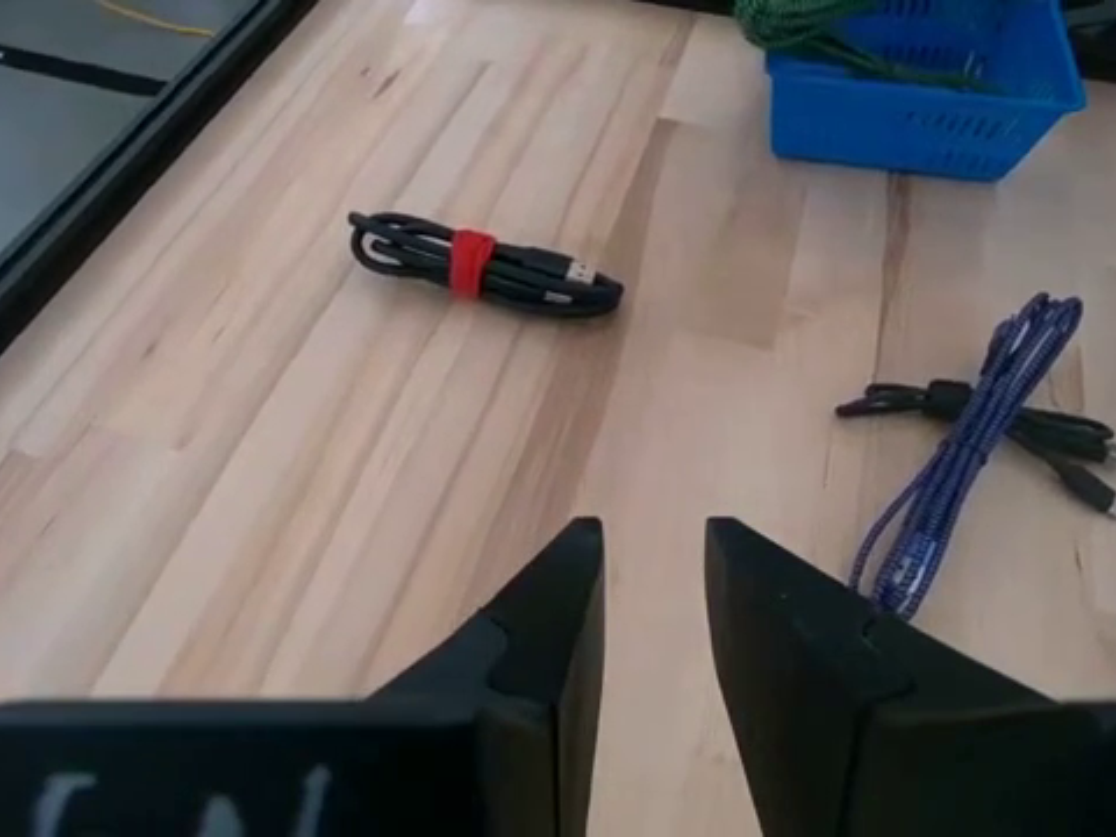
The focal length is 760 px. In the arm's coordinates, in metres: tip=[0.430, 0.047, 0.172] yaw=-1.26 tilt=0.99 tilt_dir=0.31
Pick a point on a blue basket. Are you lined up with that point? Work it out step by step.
Blue basket: pixel (849, 119)
Where the gripper would land if lowered vertically: (617, 793)
Gap right in the image ≈ 0.121 m
Gap up in the image ≈ 0.302 m
Image right, in the arm's axes = (cos(yaw), sin(yaw)) = (cos(-1.26), sin(-1.26)) = (0.306, -0.952)
Image up, in the arm's axes = (-sin(yaw), cos(yaw)) = (0.952, 0.306)
Move = gap right · image right + gap up · image up = 0.121 · (0.306, -0.952) + 0.302 · (0.952, 0.306) = (0.325, -0.023) m
New position = tip + move = (0.430, 0.047) + (0.325, -0.023) = (0.755, 0.024) m
Length of the move = √(0.325² + (-0.023)²) = 0.326 m
Lined up (within 0.02 m)? 0.326 ≥ 0.02, so no
